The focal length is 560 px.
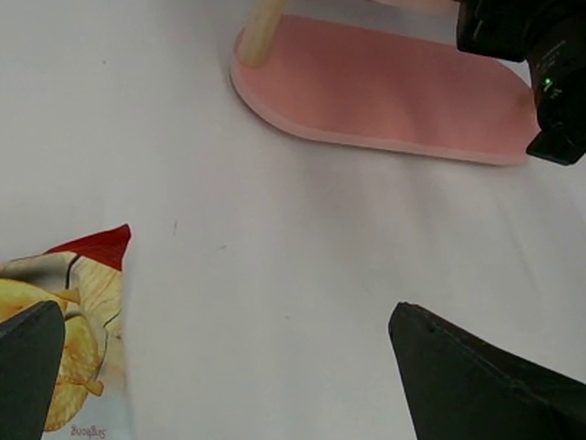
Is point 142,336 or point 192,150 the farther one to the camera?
point 192,150

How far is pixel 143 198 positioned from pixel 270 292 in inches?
5.62

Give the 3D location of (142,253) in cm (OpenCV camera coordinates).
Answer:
(-12.9, 2.8, 47.2)

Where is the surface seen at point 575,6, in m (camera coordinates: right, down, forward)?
(0.152, -0.115, 0.324)

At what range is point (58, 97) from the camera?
0.534 meters

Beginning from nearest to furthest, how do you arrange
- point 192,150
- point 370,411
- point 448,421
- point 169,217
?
point 448,421 < point 370,411 < point 169,217 < point 192,150

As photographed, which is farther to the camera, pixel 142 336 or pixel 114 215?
pixel 114 215

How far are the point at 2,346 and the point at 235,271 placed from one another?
390mm

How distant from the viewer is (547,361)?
1.813ft

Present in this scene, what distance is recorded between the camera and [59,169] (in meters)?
0.490

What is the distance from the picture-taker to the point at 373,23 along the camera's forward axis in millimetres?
764

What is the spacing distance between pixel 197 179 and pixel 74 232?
12.8 cm

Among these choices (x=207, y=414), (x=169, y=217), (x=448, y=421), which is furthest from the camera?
(x=169, y=217)

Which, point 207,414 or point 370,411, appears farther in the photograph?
point 370,411

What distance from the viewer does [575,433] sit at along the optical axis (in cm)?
7.5

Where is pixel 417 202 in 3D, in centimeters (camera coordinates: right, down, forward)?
(13.1, -1.8, 61.2)

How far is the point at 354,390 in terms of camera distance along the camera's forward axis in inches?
18.45

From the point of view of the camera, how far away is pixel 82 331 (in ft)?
1.139

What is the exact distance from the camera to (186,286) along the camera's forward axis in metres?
0.470

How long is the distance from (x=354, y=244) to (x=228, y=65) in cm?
25.0

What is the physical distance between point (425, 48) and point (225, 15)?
0.250 meters

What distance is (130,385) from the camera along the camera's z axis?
409mm

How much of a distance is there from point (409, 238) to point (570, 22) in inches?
11.46
